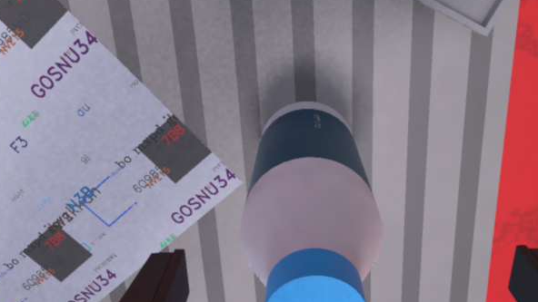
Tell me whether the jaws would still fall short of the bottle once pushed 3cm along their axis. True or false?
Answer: true
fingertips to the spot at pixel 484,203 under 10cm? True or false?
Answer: false
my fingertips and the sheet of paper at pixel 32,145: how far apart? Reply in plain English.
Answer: Roughly 24cm.
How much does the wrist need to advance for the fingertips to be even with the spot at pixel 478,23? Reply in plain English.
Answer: Around 16cm to go.
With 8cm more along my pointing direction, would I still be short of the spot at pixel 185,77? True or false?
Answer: true
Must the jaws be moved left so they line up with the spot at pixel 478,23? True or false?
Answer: false
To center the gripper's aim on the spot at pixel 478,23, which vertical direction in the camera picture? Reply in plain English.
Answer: Go up.
